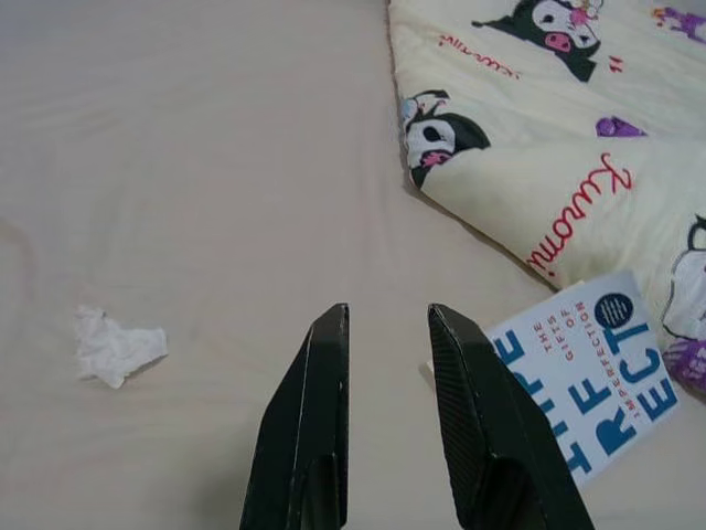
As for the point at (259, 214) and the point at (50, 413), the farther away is the point at (259, 214).
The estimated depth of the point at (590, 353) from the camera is 42 centimeters.
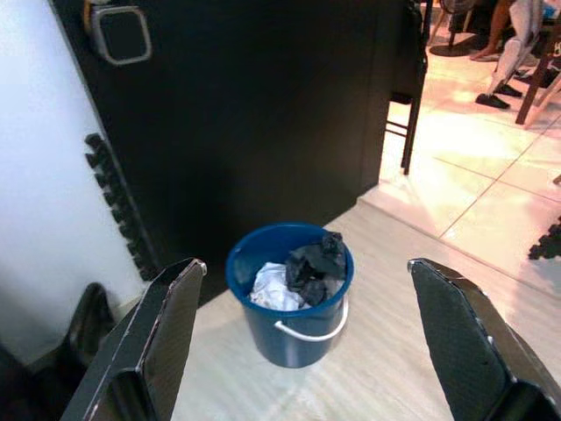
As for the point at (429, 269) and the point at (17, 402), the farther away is the point at (17, 402).
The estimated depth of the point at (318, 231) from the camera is 95 centimeters.
